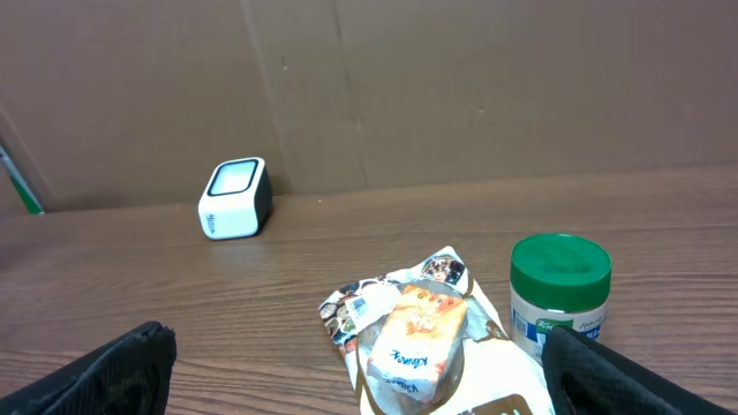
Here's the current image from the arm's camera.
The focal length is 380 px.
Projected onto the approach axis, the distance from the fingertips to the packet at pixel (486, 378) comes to 0.108 metres.
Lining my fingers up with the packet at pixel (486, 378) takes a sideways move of 0.080 metres to the right.
